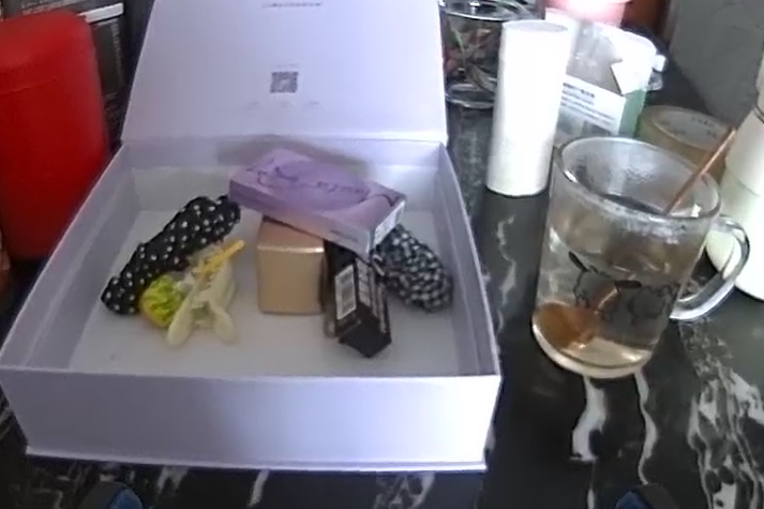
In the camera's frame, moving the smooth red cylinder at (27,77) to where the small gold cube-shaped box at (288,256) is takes 15.9 centimetres right, 10.8 centimetres down and 1.2 centimetres forward.
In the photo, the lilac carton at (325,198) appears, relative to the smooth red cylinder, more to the right.
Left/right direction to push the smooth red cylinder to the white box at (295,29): right.
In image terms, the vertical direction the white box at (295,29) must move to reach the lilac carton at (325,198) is down.
